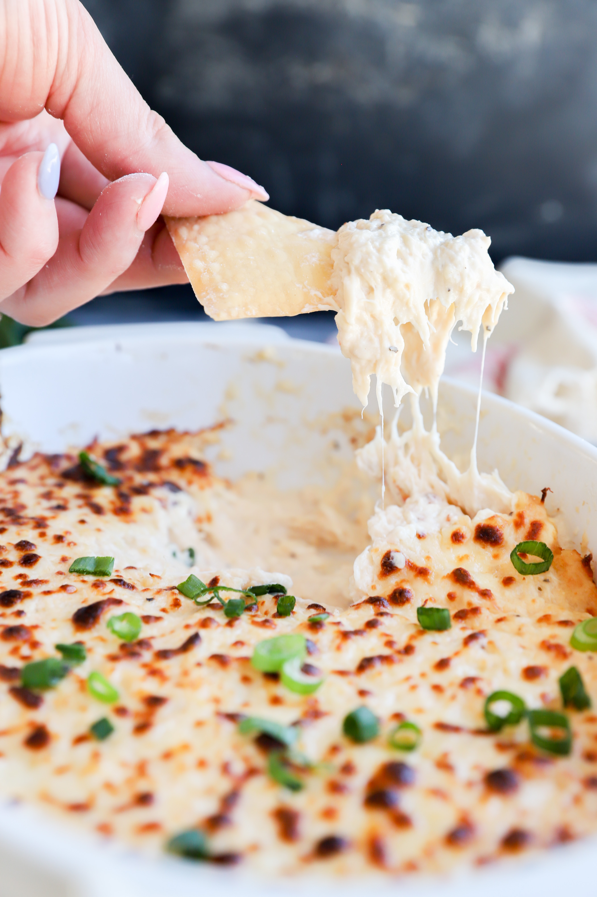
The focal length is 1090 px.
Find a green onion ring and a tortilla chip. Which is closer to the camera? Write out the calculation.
Green onion ring: pixel (278, 651), depth ≈ 22.6 cm
Tortilla chip: pixel (256, 262), depth ≈ 27.9 cm
Depths: 22.6 < 27.9
Answer: green onion ring
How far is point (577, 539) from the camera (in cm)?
27.2
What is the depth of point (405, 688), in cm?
22.2
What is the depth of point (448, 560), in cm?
26.6
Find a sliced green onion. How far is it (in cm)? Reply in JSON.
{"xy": [269, 729], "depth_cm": 20.7}
